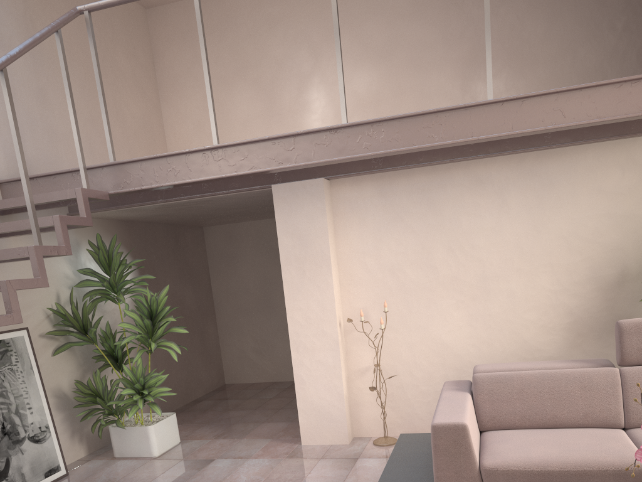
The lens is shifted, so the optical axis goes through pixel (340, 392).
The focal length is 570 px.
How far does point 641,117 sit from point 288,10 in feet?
13.6

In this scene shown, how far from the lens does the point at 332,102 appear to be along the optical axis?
19.2 ft

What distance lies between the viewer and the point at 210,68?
608 centimetres

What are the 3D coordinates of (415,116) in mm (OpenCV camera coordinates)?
(446, -1641, 3375)

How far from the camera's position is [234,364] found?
7488 mm

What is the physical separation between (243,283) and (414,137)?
4.14 m

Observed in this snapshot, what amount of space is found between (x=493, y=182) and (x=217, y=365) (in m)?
4.45

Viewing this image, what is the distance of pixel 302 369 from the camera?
4.49 m

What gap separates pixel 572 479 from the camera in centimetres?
272

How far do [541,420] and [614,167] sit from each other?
6.23ft

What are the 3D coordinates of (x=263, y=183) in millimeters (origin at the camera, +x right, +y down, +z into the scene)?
(-597, -1616, 4389)

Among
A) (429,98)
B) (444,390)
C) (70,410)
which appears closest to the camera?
(444,390)

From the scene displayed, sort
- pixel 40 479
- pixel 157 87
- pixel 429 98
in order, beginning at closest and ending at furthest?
pixel 40 479
pixel 429 98
pixel 157 87

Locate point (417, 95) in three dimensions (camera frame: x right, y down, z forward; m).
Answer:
(0.77, -2.96, 5.65)

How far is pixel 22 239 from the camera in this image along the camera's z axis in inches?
172

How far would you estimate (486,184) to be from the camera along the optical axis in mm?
4016

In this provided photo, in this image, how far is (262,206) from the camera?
5552 mm

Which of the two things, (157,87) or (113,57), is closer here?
(113,57)

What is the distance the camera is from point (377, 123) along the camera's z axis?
3438mm

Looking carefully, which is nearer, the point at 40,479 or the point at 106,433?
the point at 40,479

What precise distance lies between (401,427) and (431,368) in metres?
0.55

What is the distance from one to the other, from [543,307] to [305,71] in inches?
145
